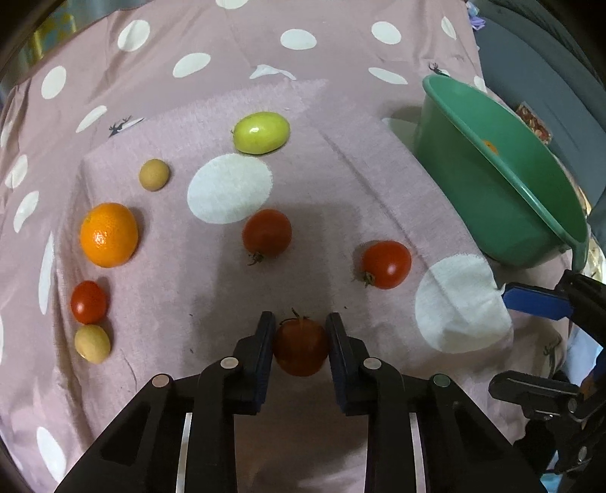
Which way does the yellow-green oval fruit at [261, 132] have to go in the picture to reach the large orange at [109, 234]? Up or down?
=> down
Measured against the bright red tomato at [386, 264], does the large orange at [109, 234] sit left or right in the frame?
=> left
Does the darker red tomato at [267, 233] come in narrower than 1.2 centimeters? Write 1 for yes and 0 for no.
=> 0
